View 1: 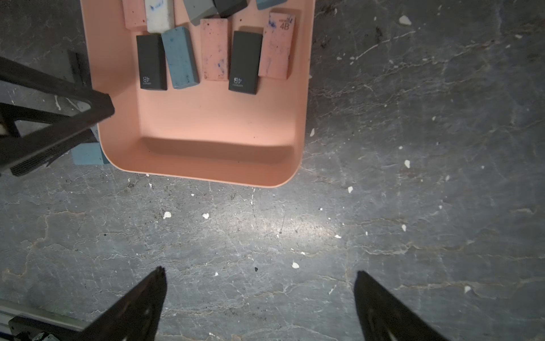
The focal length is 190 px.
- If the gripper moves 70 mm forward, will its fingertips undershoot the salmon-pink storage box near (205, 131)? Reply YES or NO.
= YES
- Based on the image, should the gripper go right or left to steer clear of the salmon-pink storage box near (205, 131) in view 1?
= right
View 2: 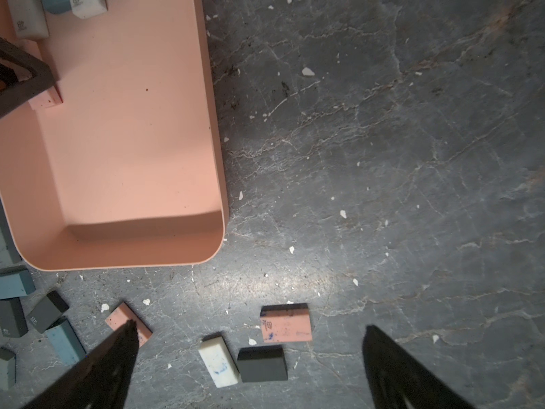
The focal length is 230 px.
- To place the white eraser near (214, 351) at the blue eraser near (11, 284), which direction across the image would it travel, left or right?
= left
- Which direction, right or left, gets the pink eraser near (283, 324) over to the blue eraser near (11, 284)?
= left
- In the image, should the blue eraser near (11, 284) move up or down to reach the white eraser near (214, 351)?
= down
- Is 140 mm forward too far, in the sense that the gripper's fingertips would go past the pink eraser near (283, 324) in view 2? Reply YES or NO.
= YES
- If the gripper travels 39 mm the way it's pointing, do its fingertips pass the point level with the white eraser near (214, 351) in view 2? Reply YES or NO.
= NO
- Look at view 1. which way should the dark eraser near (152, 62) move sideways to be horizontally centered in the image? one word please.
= right
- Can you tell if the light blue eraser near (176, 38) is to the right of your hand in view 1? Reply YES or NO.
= NO
